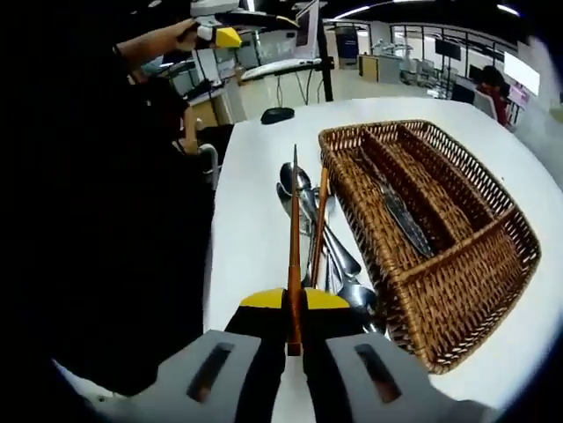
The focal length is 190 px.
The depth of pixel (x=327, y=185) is 10.4 inches.
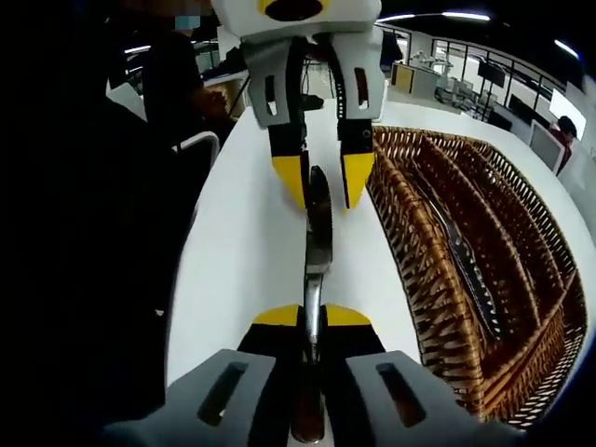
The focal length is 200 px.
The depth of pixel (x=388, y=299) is 5.0 inches.
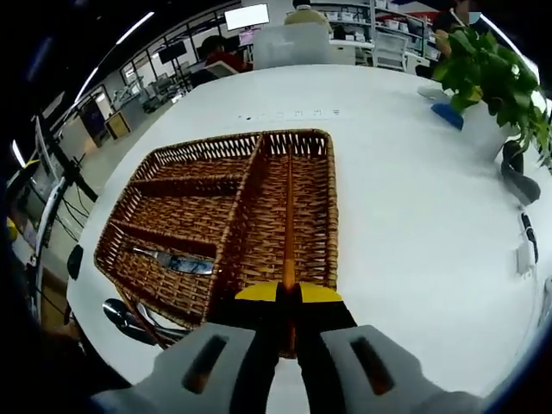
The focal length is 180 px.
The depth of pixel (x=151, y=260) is 7.7 inches.
